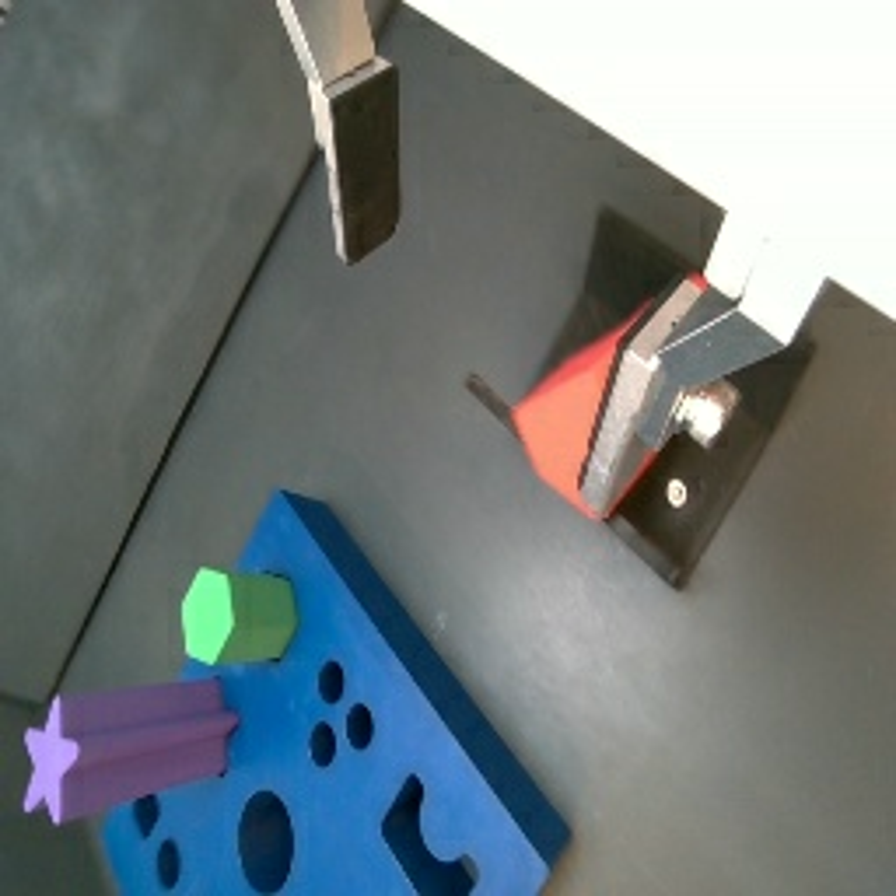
So how long's the tall purple star-topped post located at (x=96, y=754) (m)? Format: JSON -> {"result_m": 0.099}
Figure out the length of the green hexagonal peg located at (x=229, y=617). I need it in m. Format: JSON -> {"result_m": 0.062}
Please compute the straight-line distance between the tall purple star-topped post located at (x=96, y=754) and the blue board located at (x=362, y=768). I need it in m. Format: JSON -> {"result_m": 0.131}
